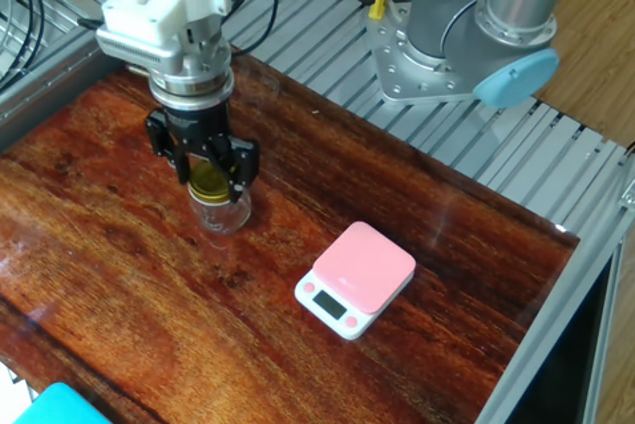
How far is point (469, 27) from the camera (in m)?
0.874
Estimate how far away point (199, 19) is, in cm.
58.1
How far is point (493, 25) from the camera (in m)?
0.821
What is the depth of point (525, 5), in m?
0.774
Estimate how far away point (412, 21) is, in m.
0.977
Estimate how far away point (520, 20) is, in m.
0.792
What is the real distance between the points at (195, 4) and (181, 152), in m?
0.209
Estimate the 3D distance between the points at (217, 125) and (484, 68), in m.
0.410
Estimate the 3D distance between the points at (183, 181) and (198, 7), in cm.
26.7
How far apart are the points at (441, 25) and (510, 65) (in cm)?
13.6
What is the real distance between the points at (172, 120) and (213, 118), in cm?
4.5
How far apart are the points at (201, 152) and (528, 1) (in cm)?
44.8
